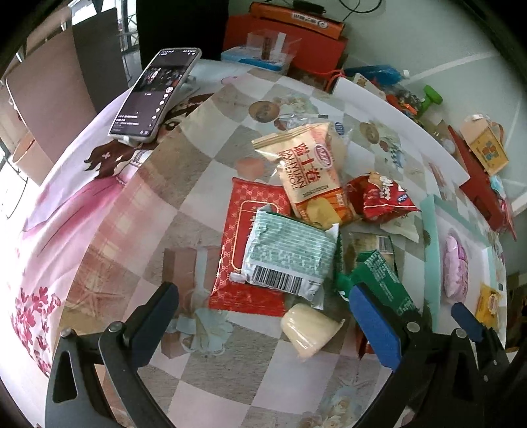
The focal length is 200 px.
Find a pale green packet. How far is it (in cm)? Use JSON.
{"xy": [288, 256], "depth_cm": 13.2}
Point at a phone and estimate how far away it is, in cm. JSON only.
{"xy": [136, 123], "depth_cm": 18.3}
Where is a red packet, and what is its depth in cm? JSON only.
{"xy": [249, 197], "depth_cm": 17.4}
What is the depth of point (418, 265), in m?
0.198
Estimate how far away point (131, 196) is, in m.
0.133
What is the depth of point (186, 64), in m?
0.191
